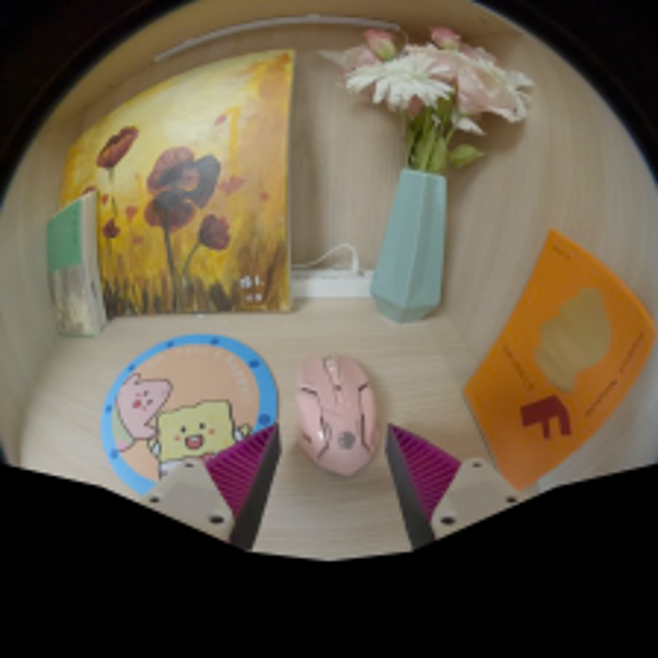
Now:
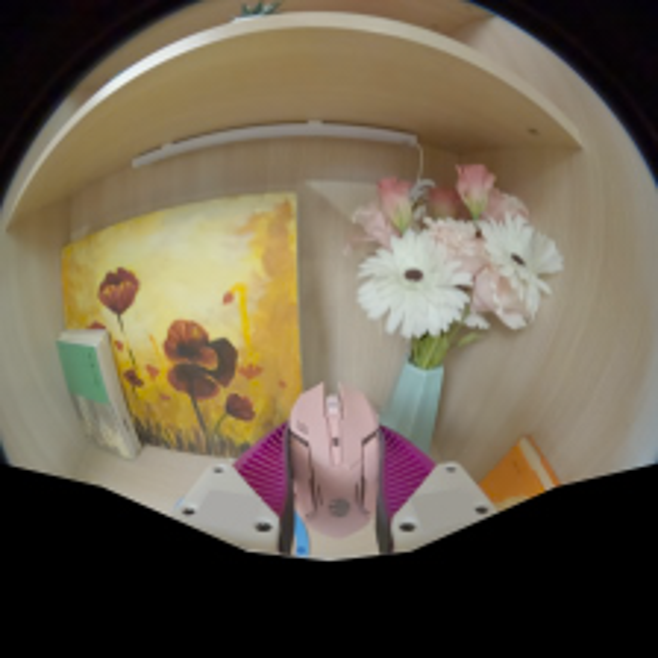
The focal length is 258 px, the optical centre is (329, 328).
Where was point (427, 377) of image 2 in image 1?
[427, 182]
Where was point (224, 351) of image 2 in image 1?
[207, 167]
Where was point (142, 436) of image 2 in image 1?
[109, 305]
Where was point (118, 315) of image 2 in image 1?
[111, 169]
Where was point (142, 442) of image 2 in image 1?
[108, 313]
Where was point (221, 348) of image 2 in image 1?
[205, 165]
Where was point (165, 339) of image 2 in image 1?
[151, 172]
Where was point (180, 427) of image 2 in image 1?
[148, 276]
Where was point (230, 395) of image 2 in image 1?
[206, 217]
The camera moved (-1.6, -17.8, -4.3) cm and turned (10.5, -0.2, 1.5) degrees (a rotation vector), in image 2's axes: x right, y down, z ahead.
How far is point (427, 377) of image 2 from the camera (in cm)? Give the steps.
Match in image 1: (427, 182)
Lens distortion: too large to triangulate
Depth by eye: about 29.6 cm
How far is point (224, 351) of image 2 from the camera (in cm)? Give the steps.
Match in image 1: (207, 167)
Lens distortion: too large to triangulate
Depth by eye: about 32.3 cm
